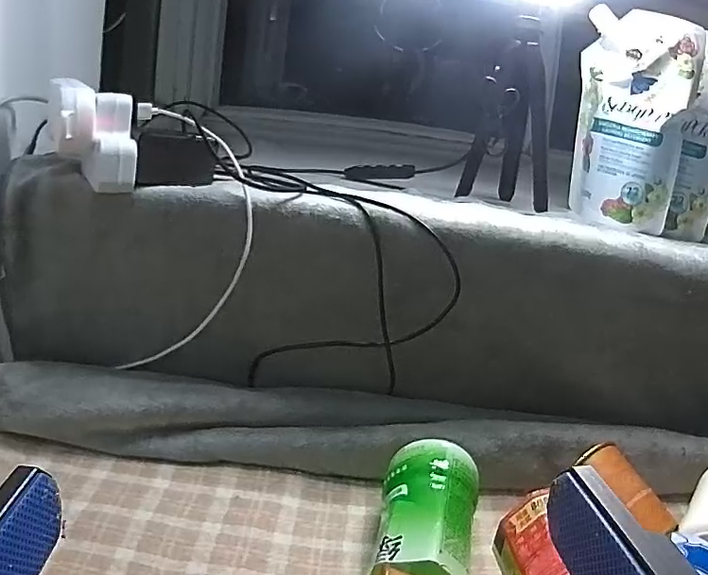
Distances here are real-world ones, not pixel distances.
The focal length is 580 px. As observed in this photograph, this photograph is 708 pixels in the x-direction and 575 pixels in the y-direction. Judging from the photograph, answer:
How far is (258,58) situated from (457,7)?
415 mm

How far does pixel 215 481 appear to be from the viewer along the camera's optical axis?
394 millimetres

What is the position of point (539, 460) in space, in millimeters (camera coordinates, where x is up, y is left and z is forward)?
(-132, -145, 420)

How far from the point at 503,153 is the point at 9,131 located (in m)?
0.455

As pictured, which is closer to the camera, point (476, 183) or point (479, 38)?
point (476, 183)

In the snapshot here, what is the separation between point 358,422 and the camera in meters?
0.429

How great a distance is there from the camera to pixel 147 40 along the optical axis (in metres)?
0.975

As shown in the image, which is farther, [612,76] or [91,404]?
[612,76]

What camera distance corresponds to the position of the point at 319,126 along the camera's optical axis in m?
1.128

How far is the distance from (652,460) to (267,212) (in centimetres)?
36.3

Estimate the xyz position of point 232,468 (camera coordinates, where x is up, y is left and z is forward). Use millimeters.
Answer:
(-135, 89, 411)

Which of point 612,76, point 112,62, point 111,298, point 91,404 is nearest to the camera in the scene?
point 91,404

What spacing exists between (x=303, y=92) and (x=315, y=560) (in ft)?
3.218

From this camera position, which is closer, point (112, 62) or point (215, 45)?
point (112, 62)

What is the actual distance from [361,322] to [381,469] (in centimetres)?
11.1

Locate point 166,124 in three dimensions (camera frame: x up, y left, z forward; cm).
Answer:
(14.0, 15.7, 46.3)

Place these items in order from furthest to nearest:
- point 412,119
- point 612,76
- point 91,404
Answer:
point 412,119 > point 612,76 > point 91,404

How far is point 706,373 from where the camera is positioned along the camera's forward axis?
0.443 m

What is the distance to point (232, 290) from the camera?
42.3 centimetres

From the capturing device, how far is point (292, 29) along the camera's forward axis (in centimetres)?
108.6

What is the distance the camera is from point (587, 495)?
9.6cm

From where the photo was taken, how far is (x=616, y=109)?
50.4cm

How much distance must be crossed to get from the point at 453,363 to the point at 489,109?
8.33 inches
